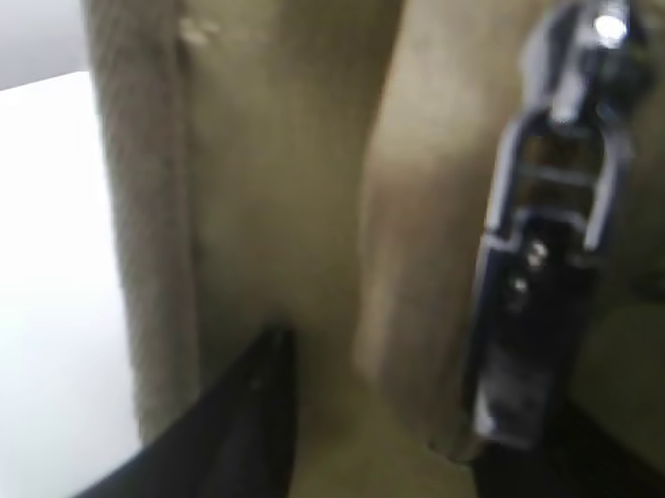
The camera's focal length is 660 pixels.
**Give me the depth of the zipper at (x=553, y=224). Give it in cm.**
6.9 cm

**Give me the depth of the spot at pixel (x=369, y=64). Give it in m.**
0.092 m

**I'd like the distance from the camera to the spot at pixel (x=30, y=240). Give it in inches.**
10.2 in

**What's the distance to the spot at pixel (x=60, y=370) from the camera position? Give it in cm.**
21.8 cm

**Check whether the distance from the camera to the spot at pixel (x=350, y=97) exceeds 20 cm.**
no

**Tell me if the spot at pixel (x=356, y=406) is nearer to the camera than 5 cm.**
no

